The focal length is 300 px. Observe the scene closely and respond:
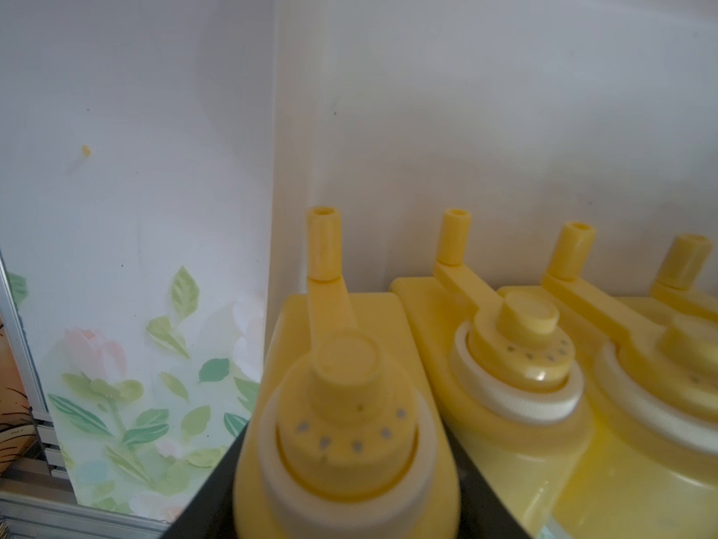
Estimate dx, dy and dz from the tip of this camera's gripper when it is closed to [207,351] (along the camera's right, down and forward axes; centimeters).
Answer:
(-9.2, 0.0, 9.1)

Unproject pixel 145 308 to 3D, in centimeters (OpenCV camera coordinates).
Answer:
(-12.7, 2.1, 17.5)

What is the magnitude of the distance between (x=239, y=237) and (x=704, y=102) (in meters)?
0.204

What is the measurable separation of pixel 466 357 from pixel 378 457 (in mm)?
41

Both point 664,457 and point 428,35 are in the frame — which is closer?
point 664,457

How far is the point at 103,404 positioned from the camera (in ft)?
0.695

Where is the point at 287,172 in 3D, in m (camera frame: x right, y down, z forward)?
(-0.033, -0.042, 0.137)

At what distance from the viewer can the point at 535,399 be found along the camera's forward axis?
0.247 ft

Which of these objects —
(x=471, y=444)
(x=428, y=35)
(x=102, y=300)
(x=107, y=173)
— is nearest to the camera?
(x=471, y=444)

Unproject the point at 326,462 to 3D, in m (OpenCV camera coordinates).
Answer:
(-0.006, 0.030, 0.051)

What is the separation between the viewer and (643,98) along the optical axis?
121 millimetres

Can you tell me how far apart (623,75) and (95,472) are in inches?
16.34

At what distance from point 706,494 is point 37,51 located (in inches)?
10.46

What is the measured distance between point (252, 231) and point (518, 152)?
127 millimetres

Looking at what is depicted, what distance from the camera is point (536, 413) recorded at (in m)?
0.075

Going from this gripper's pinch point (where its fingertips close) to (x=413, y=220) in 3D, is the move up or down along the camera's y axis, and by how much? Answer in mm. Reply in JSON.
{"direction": "up", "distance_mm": 70}

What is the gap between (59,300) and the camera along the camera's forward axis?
0.573 feet

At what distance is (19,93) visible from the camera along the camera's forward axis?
0.418 ft

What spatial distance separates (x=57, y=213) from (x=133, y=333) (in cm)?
7.4

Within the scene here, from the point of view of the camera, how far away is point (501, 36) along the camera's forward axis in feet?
0.371

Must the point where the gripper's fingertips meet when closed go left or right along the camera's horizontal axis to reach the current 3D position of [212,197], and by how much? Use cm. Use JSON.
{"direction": "left", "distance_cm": 6.8}

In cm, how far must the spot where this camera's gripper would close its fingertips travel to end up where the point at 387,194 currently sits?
9.3

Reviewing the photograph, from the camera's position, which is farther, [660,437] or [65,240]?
[65,240]

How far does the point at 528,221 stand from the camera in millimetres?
143

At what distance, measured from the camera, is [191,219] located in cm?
15.0

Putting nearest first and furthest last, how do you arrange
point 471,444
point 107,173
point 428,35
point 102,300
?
point 471,444
point 428,35
point 107,173
point 102,300

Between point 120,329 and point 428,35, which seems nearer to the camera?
point 428,35
